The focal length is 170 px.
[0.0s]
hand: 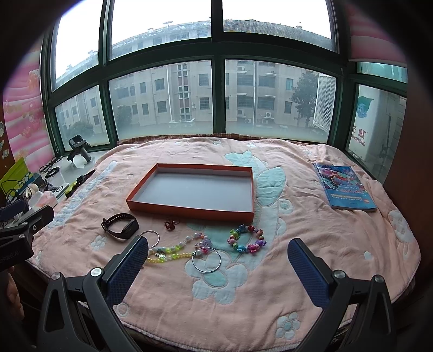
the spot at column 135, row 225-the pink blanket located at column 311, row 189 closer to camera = spot at column 135, row 225
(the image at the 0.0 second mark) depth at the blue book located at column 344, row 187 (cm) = 40.4
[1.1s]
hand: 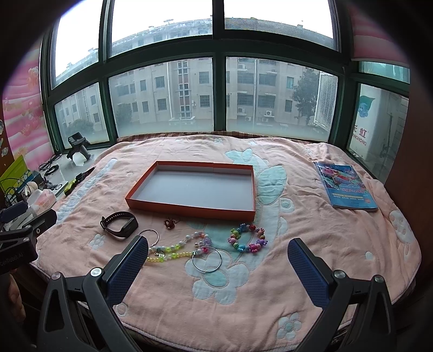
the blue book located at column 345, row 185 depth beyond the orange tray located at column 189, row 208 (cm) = 6.8
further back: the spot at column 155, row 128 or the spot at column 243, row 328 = spot at column 155, row 128
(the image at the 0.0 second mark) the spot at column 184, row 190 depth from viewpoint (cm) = 43.6
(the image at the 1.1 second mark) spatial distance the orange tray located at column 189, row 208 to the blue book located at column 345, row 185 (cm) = 45.7
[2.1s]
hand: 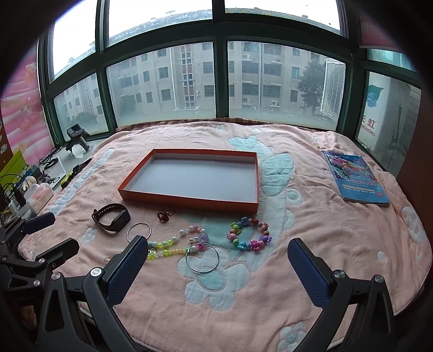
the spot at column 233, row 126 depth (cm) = 63.9
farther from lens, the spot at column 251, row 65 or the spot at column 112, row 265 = spot at column 251, row 65
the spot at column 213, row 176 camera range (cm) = 39.2
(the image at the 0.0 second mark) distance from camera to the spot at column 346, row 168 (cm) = 47.8
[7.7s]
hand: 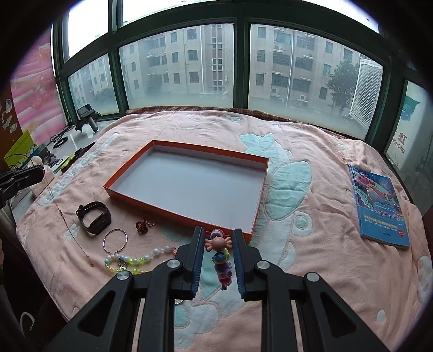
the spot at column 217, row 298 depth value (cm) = 17.5
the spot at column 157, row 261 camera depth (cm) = 21.1
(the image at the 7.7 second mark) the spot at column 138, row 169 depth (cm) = 36.8
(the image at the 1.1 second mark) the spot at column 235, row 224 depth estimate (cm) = 32.8
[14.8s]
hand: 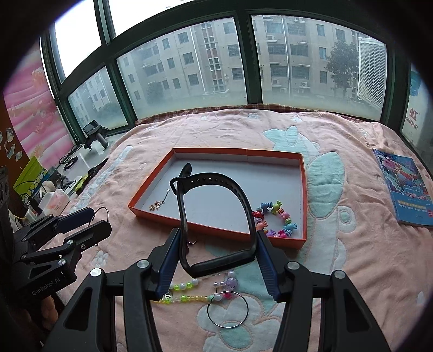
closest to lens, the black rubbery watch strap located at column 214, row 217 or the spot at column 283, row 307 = spot at column 283, row 307
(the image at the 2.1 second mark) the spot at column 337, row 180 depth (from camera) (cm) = 34.8
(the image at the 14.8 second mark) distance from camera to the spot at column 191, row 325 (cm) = 15.0
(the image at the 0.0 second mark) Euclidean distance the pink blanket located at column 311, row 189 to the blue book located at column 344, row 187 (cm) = 12.6
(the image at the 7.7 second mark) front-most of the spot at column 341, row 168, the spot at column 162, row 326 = spot at column 162, row 326
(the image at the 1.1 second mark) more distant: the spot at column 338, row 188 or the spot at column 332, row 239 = spot at column 338, row 188
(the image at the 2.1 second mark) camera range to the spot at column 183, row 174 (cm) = 40.4
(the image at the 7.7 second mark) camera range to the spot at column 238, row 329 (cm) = 14.1
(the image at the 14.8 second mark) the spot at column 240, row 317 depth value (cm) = 15.2
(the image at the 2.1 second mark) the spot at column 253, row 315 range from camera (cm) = 15.8
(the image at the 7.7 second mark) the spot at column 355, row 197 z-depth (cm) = 27.7
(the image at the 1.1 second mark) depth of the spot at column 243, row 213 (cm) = 32.0
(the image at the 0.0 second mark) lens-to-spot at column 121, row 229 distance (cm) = 32.1
